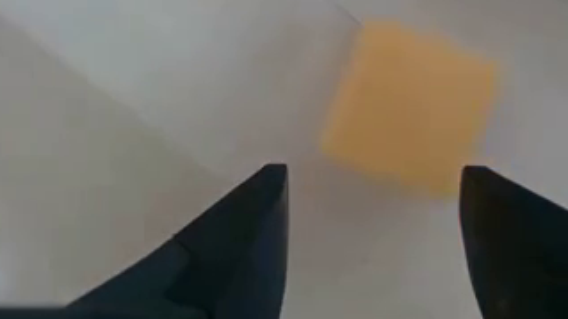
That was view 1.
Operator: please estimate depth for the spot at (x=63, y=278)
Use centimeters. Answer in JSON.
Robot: {"answer_cm": 15.1}
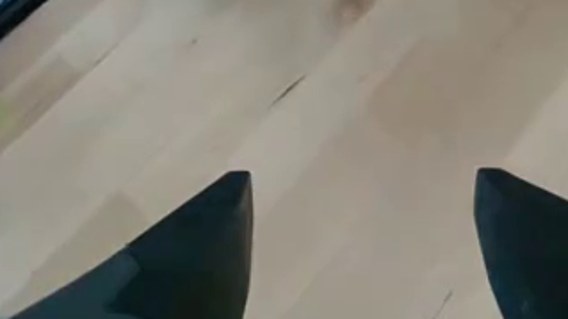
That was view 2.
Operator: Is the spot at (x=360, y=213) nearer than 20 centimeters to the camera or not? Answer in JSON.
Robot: {"answer": false}
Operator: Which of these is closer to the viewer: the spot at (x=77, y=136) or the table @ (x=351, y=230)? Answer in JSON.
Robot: {"answer": "table @ (x=351, y=230)"}
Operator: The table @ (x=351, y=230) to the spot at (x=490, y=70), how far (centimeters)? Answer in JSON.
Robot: {"answer_cm": 14.4}
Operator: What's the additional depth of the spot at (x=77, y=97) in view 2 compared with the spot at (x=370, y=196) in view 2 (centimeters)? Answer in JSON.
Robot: {"answer_cm": 7.7}
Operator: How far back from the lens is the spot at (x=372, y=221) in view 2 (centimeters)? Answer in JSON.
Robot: {"answer_cm": 35.0}
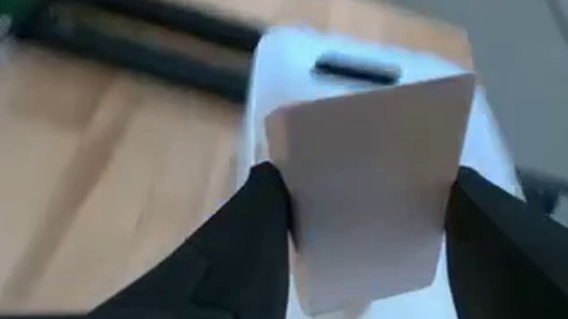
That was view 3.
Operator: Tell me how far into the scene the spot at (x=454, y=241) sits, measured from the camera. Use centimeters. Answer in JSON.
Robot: {"answer_cm": 9.5}
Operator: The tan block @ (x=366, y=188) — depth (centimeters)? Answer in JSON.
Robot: {"answer_cm": 9.7}
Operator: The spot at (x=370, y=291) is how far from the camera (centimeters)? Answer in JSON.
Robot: {"answer_cm": 11.5}
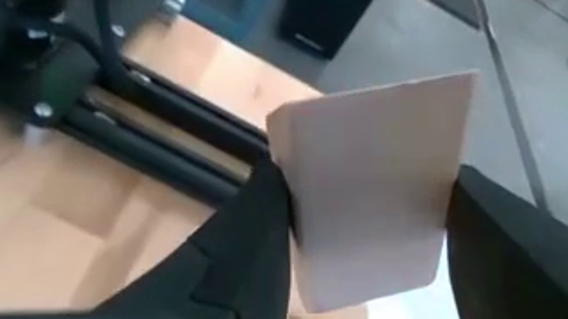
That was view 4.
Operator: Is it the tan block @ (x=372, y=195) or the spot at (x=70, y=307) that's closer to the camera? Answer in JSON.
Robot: {"answer": "tan block @ (x=372, y=195)"}
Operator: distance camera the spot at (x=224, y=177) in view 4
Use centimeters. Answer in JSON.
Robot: {"answer_cm": 39.2}
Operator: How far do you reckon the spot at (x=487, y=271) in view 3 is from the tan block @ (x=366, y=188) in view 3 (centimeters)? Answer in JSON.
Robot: {"answer_cm": 2.4}
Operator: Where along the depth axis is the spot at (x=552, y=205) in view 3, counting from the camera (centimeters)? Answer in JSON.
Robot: {"answer_cm": 37.6}
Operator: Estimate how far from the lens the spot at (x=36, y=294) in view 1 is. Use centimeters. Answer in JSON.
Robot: {"answer_cm": 15.1}
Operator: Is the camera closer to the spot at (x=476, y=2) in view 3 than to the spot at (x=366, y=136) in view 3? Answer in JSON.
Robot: {"answer": false}
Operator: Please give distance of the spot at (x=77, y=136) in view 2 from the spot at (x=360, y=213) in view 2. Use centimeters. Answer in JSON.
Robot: {"answer_cm": 21.1}
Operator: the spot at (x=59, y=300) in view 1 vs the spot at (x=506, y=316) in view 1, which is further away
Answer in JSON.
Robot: {"answer": "spot at (x=59, y=300) in view 1"}
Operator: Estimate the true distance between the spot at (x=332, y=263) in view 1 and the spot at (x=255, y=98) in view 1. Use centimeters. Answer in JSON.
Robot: {"answer_cm": 4.6}
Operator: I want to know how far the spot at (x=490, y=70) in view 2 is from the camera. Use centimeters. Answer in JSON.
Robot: {"answer_cm": 37.7}
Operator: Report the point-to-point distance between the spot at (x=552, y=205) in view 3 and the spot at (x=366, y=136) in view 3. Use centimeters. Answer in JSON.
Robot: {"answer_cm": 33.2}
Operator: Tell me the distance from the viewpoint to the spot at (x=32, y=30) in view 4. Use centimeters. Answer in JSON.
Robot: {"answer_cm": 34.9}
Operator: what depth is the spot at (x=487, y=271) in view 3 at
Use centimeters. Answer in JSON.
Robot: {"answer_cm": 8.4}
